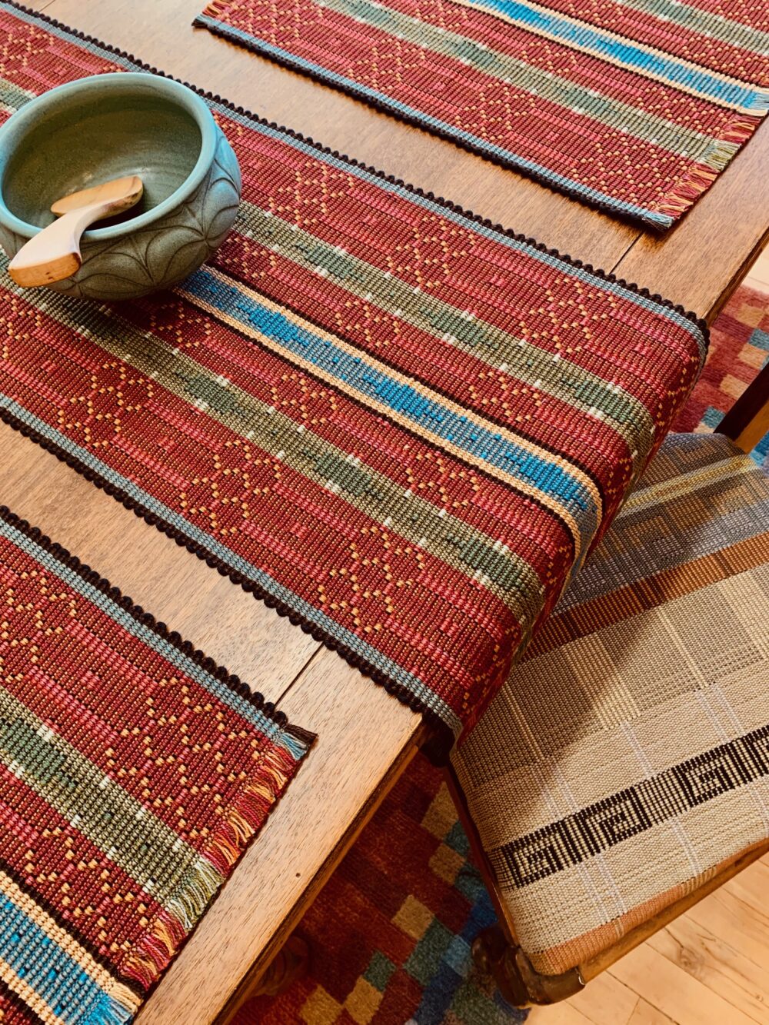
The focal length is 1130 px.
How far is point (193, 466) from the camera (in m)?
0.977
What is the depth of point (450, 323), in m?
1.036
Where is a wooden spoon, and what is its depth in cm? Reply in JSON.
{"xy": [69, 231], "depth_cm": 91.0}
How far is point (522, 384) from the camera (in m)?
1.003
